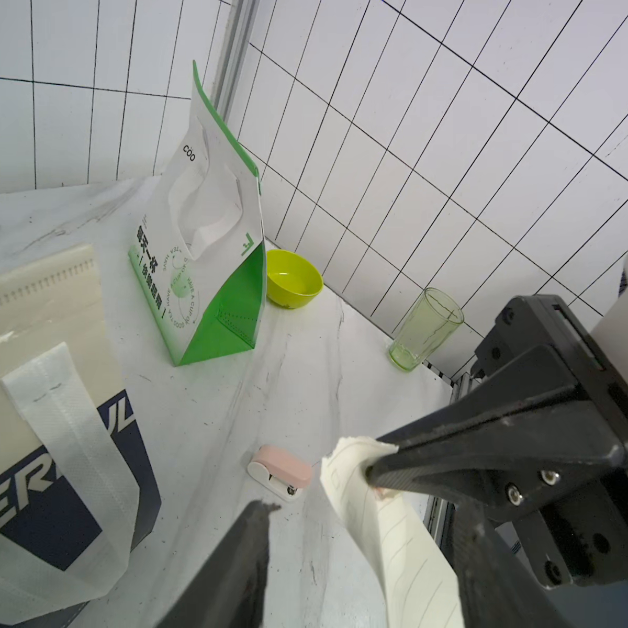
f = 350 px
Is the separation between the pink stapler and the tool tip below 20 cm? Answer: no
